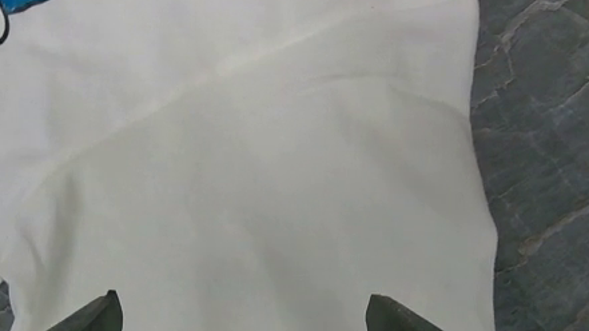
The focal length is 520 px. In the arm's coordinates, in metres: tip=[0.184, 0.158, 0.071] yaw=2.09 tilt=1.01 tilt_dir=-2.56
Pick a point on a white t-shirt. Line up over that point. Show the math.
White t-shirt: pixel (198, 116)
Where the gripper would land: (262, 310)
Error right in the image: about -0.027 m
Error up in the image: about 0.082 m
Image right, in the arm's axes = (cos(yaw), sin(yaw)) = (cos(2.09), sin(2.09)) = (-0.496, 0.868)
Image up, in the arm's axes = (-sin(yaw), cos(yaw)) = (-0.868, -0.496)
Move = error right * image right + error up * image up = -0.027 * (-0.496, 0.868) + 0.082 * (-0.868, -0.496) = (-0.058, -0.064) m
Goal = tip + move = (0.184, 0.158) + (-0.058, -0.064) = (0.126, 0.094) m
Length of the move = sqrt((-0.058)^2 + (-0.064)^2) = 0.086 m
Lined up before moving (within 0.02 m)? 0.086 >= 0.02, so no
